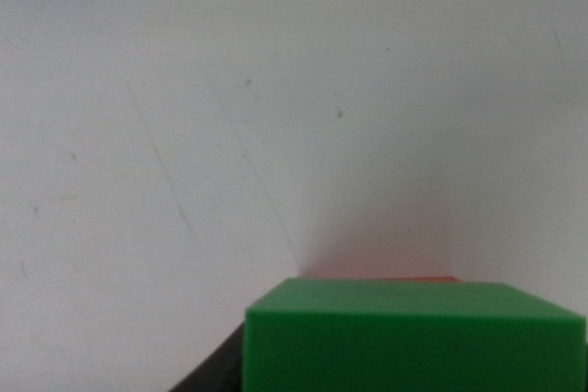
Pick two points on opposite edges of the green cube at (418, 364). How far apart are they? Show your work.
Real size: about 5.6 cm
Edge pixels: (243, 364), (584, 364)
Size in pixels = 584 - 243 = 341 px
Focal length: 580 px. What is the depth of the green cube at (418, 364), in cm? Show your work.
Distance from the camera = focal length * real size / size in pixels = 580 * 5.6 / 341 = 9.5 cm
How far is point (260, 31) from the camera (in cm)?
17.8
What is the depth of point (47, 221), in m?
0.17
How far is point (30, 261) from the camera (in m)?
0.17
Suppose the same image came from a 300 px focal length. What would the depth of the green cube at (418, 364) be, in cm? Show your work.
Distance from the camera = focal length * real size / size in pixels = 300 * 5.6 / 341 = 4.9 cm
